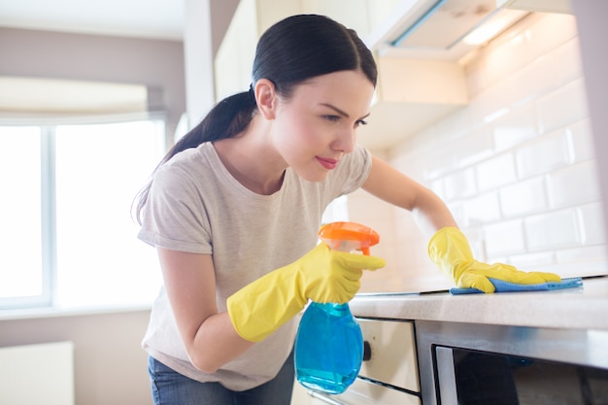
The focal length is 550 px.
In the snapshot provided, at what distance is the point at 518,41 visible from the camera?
1.37 metres

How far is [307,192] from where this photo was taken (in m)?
1.14

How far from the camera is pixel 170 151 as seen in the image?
3.59 feet

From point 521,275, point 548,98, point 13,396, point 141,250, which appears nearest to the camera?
point 521,275

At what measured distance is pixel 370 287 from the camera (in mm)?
1750

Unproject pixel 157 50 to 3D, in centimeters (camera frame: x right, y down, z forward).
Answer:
(-103, -107, 384)

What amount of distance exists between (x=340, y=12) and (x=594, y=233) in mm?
866

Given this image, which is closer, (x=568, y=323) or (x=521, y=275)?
(x=568, y=323)

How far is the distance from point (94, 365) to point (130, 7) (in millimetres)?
2244

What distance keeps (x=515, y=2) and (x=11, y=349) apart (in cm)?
317

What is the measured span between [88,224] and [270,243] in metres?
2.92

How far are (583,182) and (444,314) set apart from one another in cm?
66

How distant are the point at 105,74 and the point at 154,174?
3.07 m

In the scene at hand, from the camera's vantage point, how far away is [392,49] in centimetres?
140

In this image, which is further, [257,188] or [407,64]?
[407,64]

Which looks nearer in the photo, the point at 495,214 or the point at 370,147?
the point at 495,214

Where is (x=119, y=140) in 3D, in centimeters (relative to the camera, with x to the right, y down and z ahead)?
(-128, -43, 379)

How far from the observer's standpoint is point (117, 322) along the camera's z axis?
135 inches

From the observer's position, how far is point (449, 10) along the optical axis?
1159 mm

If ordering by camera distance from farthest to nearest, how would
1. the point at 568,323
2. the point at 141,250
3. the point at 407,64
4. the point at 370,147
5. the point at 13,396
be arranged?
the point at 141,250, the point at 13,396, the point at 370,147, the point at 407,64, the point at 568,323

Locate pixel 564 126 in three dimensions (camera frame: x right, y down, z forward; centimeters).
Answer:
(59, -17, 124)

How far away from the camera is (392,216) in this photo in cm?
200

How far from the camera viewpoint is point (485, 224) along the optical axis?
1498 mm
